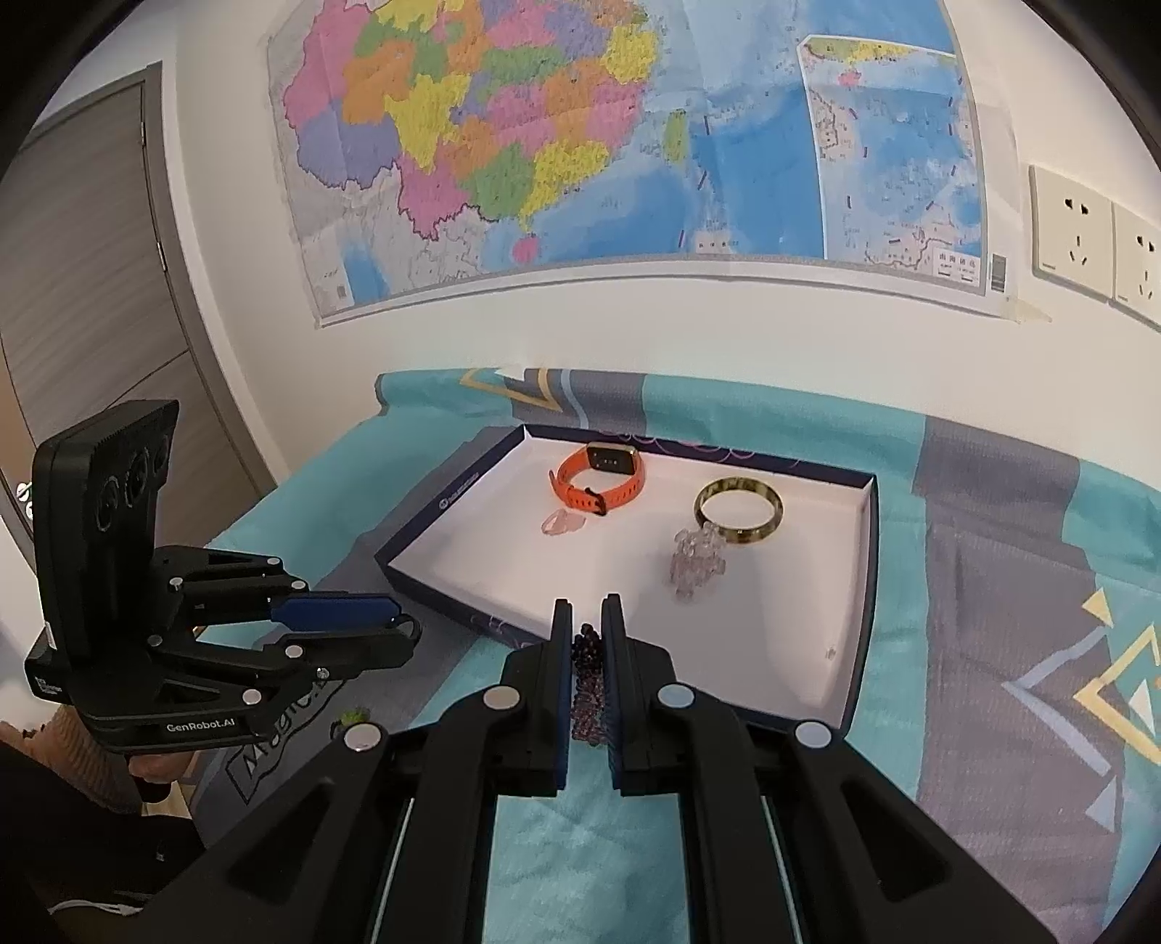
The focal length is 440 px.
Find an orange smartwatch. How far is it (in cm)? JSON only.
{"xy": [606, 457], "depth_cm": 35.2}
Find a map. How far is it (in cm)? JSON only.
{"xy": [457, 142], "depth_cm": 33.6}
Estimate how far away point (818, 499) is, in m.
0.283
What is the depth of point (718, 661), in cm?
21.2
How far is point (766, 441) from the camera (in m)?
0.357
